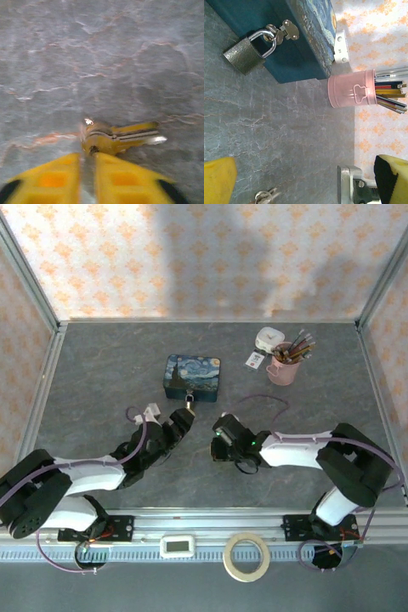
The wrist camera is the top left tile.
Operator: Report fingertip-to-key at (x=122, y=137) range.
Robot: 2 centimetres in a straight line.
